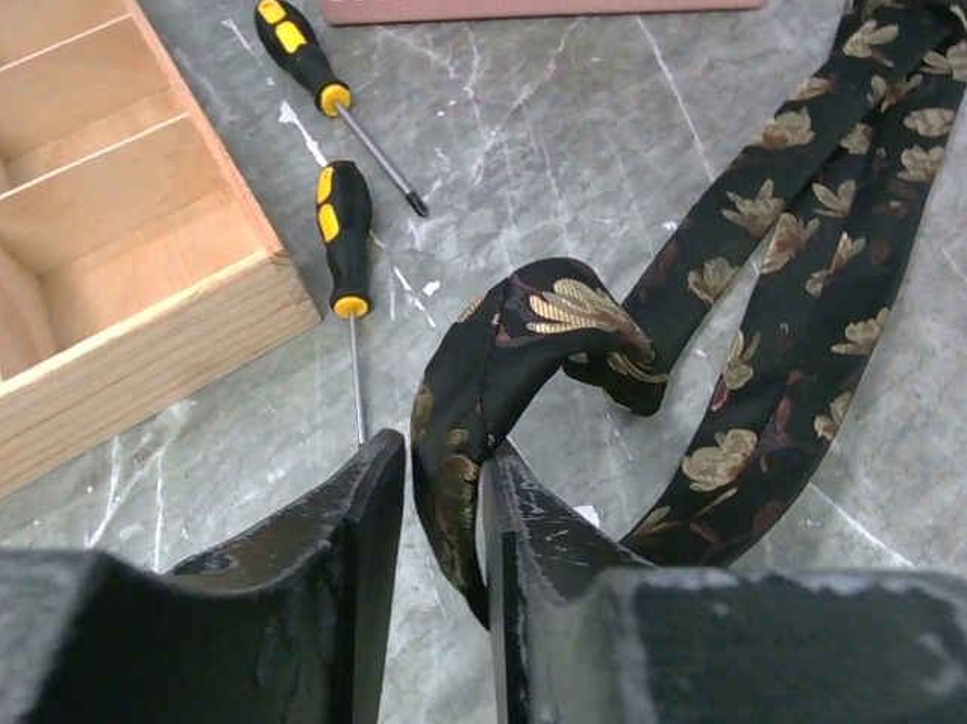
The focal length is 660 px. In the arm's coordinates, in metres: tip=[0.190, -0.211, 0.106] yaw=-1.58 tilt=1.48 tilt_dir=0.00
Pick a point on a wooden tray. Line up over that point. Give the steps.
Wooden tray: at (62, 277)
Where the gripper would land: (442, 441)
Gap right in the picture: about -0.208 m
Gap up in the picture: about 0.146 m
Picture right, in the arm's axes = (cos(yaw), sin(yaw)) = (cos(-1.58), sin(-1.58)) = (-0.009, -1.000)
Picture up, in the arm's axes = (-sin(yaw), cos(yaw)) = (1.000, -0.009)
Move = gap right * picture right + gap up * picture up = -0.208 * (-0.009, -1.000) + 0.146 * (1.000, -0.009) = (0.148, 0.207) m
Goal = tip + move = (0.190, -0.211) + (0.148, 0.207) = (0.338, -0.004) m
Distance to move = sqrt(0.148^2 + 0.207^2) = 0.254 m
Already lined up (within 0.02 m)? 0.254 >= 0.02, so no
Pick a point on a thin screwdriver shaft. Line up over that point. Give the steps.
Thin screwdriver shaft: at (375, 149)
Where the gripper would land: (442, 441)
Gap right in the picture: about -0.053 m
Gap up in the picture: about 0.213 m
Picture right, in the arm's axes = (cos(yaw), sin(yaw)) = (cos(-1.58), sin(-1.58)) = (-0.009, -1.000)
Picture up, in the arm's axes = (-sin(yaw), cos(yaw)) = (1.000, -0.009)
Move = gap right * picture right + gap up * picture up = -0.053 * (-0.009, -1.000) + 0.213 * (1.000, -0.009) = (0.213, 0.051) m
Goal = tip + move = (0.190, -0.211) + (0.213, 0.051) = (0.403, -0.160) m
Distance to move = sqrt(0.213^2 + 0.051^2) = 0.219 m
Already lined up (within 0.02 m)? 0.219 >= 0.02, so no
